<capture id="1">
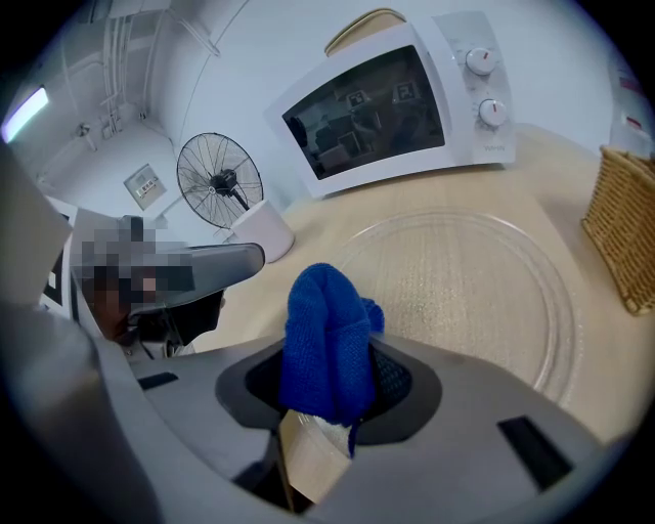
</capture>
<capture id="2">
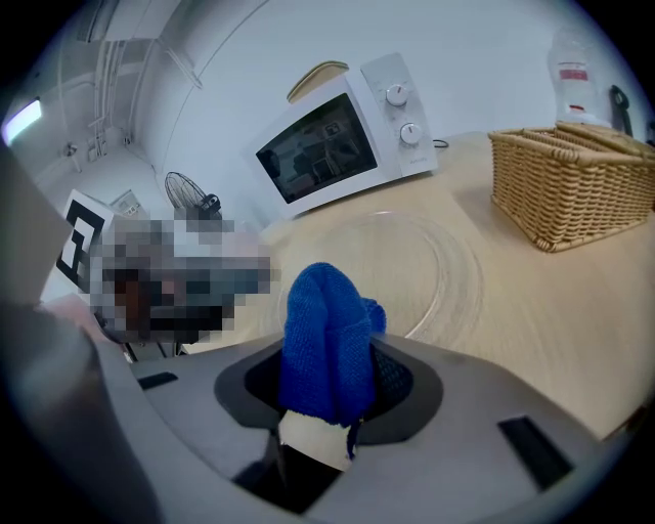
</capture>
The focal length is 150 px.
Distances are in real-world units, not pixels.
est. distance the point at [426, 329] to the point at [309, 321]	9 cm
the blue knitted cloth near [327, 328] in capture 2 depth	9 cm
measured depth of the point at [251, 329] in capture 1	18 cm
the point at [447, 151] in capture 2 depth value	37 cm
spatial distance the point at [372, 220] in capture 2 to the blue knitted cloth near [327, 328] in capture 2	20 cm
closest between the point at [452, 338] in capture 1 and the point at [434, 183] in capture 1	the point at [452, 338] in capture 1
